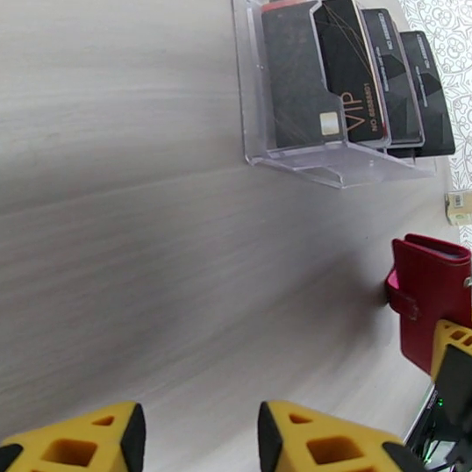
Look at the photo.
Lining up with the black card at (386, 46) — what's the left/right and up/down move for the gripper?
right: 109 mm and up: 112 mm

Approach-axis distance from fingertips to the red card holder at (427, 282), please.
approximately 116 mm

Estimate the distance from the camera to the black card at (386, 46).
approximately 159 mm

